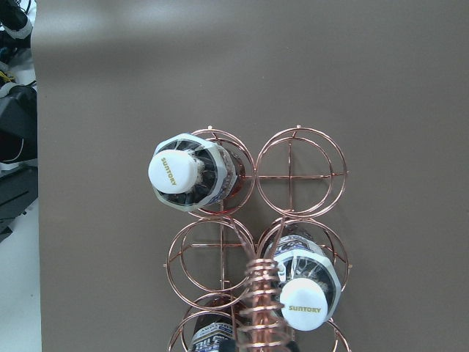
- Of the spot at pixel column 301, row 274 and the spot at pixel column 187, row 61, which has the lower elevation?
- The spot at pixel column 187, row 61.
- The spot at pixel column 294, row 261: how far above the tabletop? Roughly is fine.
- 18 cm.
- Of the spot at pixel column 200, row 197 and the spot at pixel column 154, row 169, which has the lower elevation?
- The spot at pixel column 200, row 197.
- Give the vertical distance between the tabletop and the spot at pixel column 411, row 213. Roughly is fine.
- 0 cm.
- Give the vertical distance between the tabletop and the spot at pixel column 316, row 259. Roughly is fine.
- 18 cm.
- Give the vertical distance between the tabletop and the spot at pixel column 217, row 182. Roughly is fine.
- 17 cm.
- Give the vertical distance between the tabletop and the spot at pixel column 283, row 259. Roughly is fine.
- 18 cm.
